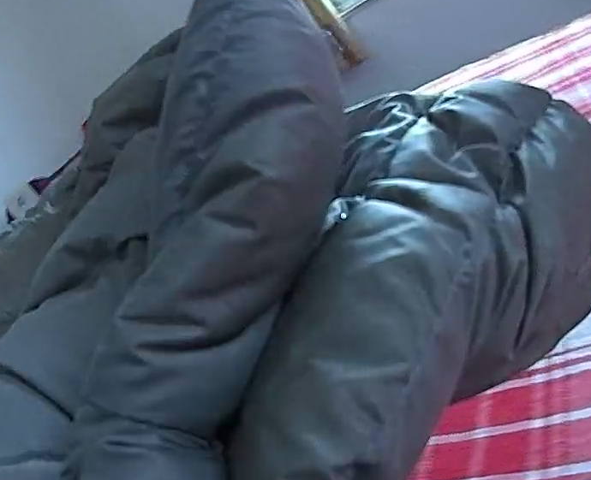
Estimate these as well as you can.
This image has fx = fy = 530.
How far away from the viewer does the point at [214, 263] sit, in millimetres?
The camera is 86mm from the point at [214, 263].
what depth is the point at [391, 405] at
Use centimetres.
Roughly 7.9cm from the viewpoint.
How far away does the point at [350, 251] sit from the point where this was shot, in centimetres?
Looks like 9.3cm.
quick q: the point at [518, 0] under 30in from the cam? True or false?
False.
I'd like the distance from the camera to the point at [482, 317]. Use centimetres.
I'd say 9.8cm.
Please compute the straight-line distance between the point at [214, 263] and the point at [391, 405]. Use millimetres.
Roughly 37mm.
